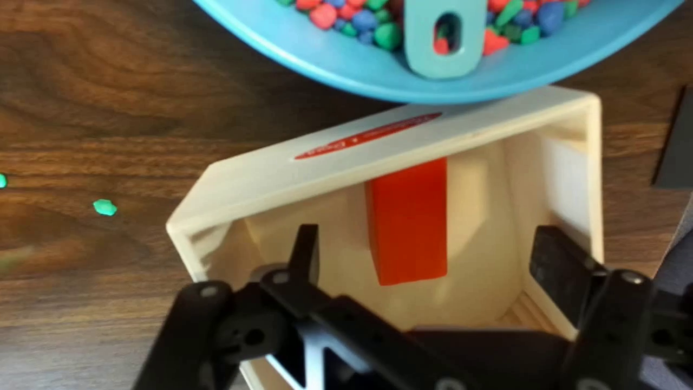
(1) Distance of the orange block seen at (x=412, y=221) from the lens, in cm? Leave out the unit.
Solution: 15.6
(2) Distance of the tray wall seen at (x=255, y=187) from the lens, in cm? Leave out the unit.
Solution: 12.1
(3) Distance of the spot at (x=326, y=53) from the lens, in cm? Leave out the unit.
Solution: 10.6
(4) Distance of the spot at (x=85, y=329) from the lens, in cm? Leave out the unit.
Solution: 19.7
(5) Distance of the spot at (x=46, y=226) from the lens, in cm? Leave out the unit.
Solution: 17.6
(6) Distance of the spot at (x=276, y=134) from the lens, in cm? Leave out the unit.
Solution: 17.1
